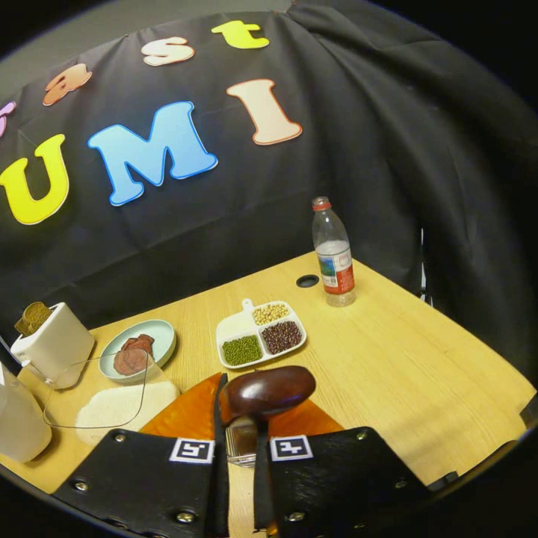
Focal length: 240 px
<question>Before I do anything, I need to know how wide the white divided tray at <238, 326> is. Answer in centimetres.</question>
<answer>15.9 cm</answer>
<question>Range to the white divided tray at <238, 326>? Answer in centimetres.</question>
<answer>45.9 cm</answer>
